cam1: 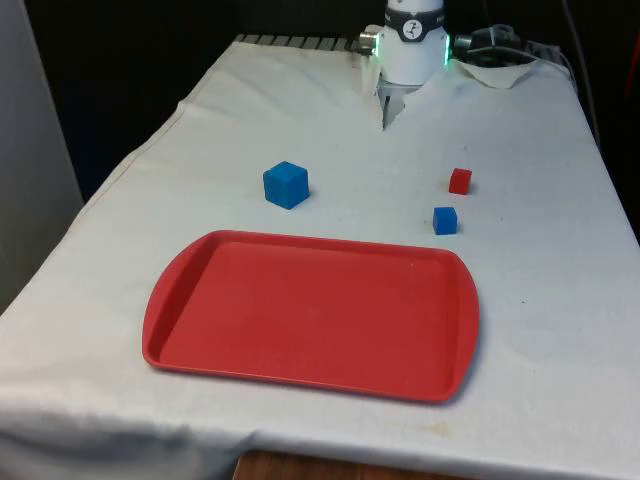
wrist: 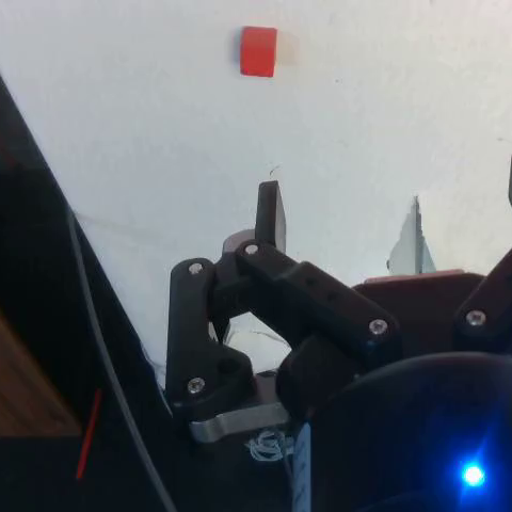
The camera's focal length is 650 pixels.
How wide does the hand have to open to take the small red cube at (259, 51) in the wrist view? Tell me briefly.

Somewhere near 3.1 centimetres.

